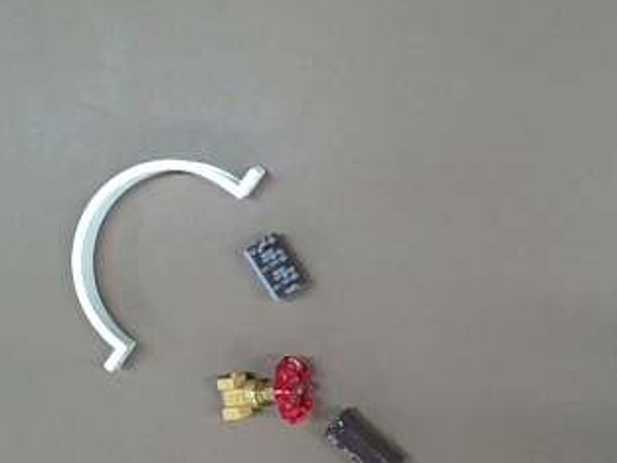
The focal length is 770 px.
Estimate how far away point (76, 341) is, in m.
0.627
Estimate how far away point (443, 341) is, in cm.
61.8
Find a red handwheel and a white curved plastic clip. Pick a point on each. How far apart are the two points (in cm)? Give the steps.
Red handwheel: pixel (293, 380), depth ≈ 58.5 cm
White curved plastic clip: pixel (123, 345), depth ≈ 60.2 cm
Gap across the image ≈ 13.8 cm
Depth gap = 60.2 - 58.5 = 1.7 cm
Straight-line distance = √(gap across the image² + depth gap²) = √(13.8² + 1.7²) = 13.9 cm
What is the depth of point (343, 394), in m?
0.626
